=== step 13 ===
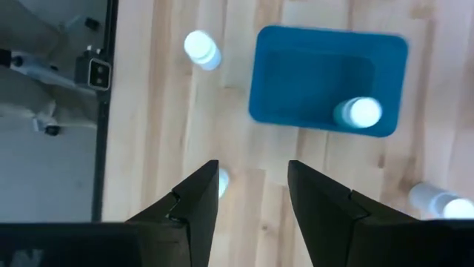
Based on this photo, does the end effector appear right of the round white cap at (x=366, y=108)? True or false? false
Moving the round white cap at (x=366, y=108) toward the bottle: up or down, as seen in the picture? up
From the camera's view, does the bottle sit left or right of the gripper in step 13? left
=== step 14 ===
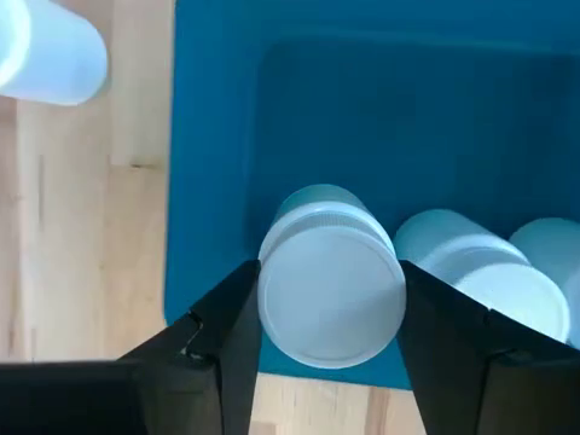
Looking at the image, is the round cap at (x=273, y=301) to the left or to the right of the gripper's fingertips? left
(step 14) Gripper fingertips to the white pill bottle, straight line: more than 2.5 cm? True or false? false
